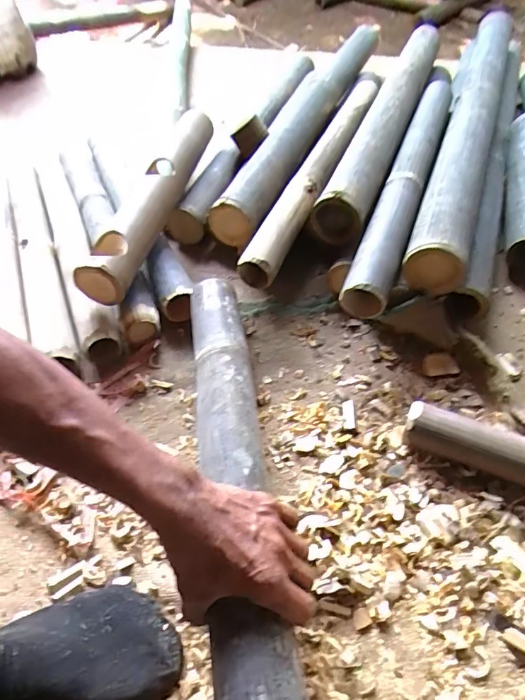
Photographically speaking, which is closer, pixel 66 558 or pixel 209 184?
pixel 66 558

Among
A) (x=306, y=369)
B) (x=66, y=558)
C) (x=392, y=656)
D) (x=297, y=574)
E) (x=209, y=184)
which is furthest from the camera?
(x=209, y=184)

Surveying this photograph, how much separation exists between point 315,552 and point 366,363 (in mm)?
270

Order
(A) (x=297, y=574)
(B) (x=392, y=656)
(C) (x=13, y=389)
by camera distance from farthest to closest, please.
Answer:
1. (B) (x=392, y=656)
2. (A) (x=297, y=574)
3. (C) (x=13, y=389)

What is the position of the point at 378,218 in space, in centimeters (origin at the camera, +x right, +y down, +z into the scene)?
(17.0, -19.1, 66.7)

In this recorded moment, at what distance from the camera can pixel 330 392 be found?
2.043ft

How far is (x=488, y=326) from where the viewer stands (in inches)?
26.14

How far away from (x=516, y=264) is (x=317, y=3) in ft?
6.285

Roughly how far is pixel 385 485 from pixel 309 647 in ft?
0.614

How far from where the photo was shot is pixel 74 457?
346 millimetres

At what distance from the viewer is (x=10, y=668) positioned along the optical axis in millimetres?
392

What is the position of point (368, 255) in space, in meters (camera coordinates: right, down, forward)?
(0.143, -0.127, 0.618)

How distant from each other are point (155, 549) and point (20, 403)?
0.865ft

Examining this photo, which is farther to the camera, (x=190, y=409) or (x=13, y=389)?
(x=190, y=409)

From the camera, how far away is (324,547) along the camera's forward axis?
49.2 centimetres

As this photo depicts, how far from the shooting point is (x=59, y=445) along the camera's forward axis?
34.2 cm

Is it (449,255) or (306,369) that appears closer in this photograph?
(449,255)

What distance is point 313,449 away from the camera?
57.0 cm

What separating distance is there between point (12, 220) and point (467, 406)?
2.733ft

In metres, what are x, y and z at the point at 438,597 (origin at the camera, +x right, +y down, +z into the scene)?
(0.177, 0.249, 0.460)

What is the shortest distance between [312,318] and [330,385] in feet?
0.407

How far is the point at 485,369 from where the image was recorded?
59.1 centimetres

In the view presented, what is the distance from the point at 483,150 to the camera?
741 mm
